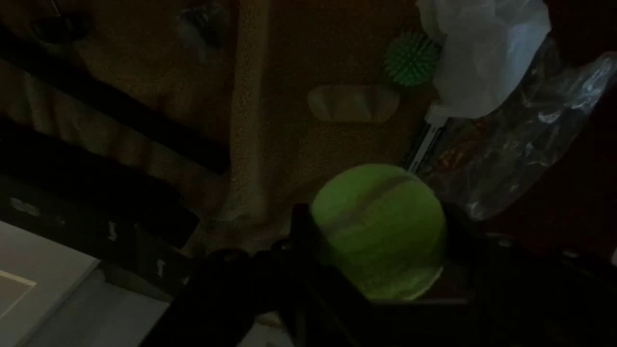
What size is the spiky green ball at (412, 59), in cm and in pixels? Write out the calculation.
Real size ≈ 4.0 cm
Endpoints: (386, 52), (437, 67)
Size in the image = √((437 - 386)² + (67 - 52)²) = 53 px
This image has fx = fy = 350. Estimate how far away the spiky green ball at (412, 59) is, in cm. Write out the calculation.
Distance = focal length · real size / size in the image = 350 · 4.0 / 53 = 26.4 cm
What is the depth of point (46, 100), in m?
0.371
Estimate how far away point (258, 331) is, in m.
1.808
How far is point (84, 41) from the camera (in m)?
0.323
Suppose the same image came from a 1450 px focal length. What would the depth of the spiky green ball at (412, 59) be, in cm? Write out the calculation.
Distance = focal length · real size / size in the image = 1450 · 4.0 / 53 = 109.4 cm
